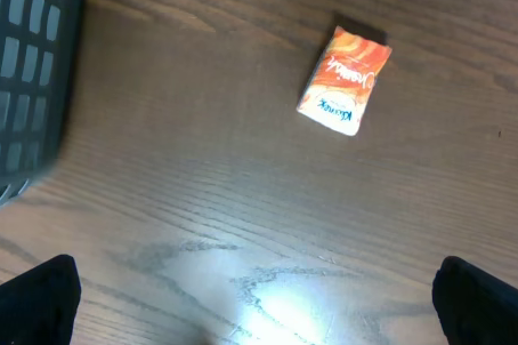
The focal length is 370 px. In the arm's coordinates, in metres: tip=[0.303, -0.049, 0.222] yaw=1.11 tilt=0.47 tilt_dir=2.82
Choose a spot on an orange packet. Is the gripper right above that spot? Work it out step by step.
Orange packet: pixel (355, 57)
Where the gripper would land: (272, 186)
Offset right in the image ≈ 0.063 m
Offset up in the image ≈ 0.102 m
Image right, in the arm's axes = (cos(yaw), sin(yaw)) = (cos(1.11), sin(1.11)) = (0.445, 0.896)
Image up, in the arm's axes = (-sin(yaw), cos(yaw)) = (-0.896, 0.445)
Move = offset right · image right + offset up · image up = 0.063 · (0.445, 0.896) + 0.102 · (-0.896, 0.445) = (-0.063, 0.102) m
New position = tip + move = (0.303, -0.049) + (-0.063, 0.102) = (0.240, 0.053) m
Length of the move = √((-0.063)² + 0.102²) = 0.120 m
Lined up (within 0.02 m)? 0.120 ≥ 0.02, so no
